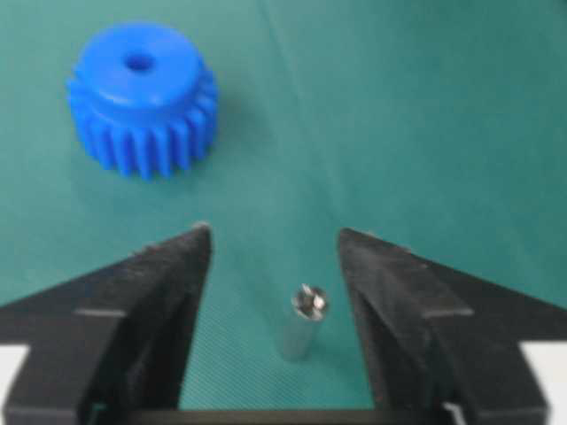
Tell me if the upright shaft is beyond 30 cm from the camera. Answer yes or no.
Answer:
No.
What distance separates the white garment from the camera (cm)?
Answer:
Not in frame.
